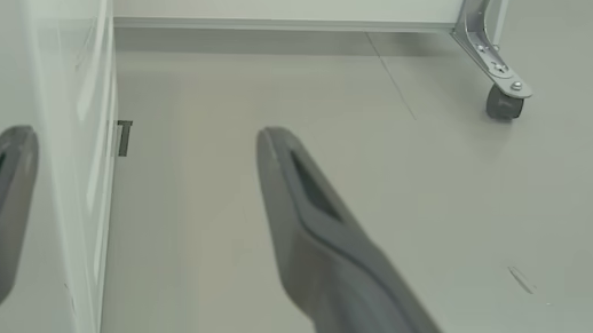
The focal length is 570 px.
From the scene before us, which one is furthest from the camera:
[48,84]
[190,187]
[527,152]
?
[527,152]

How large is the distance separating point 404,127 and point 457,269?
0.283 metres

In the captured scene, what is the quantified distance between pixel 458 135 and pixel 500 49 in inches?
13.26

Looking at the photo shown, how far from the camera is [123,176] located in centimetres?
75.7

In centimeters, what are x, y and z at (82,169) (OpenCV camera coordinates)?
(-15.7, 0.3, 39.7)

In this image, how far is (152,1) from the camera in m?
0.926

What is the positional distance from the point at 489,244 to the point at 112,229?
45.6cm

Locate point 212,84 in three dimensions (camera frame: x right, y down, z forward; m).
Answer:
(-0.145, -0.145, 0.981)

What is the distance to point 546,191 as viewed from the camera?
86.5 centimetres

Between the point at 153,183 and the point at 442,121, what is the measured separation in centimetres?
47.0

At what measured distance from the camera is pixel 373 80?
1054 mm

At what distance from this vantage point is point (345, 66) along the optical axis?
1.078 m

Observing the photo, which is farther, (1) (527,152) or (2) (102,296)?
(1) (527,152)

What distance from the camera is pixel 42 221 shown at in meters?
0.321

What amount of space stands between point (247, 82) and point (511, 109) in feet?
1.316

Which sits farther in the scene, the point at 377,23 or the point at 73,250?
the point at 377,23

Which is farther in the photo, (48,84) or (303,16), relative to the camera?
(303,16)

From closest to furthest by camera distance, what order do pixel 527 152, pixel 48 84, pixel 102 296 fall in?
pixel 48 84 < pixel 102 296 < pixel 527 152

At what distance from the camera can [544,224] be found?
2.666 ft

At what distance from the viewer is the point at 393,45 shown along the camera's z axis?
1.172 meters

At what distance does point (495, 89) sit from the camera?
981 millimetres

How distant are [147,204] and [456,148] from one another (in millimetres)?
465

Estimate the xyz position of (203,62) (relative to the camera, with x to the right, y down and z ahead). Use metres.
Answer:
(-0.171, -0.196, 1.038)
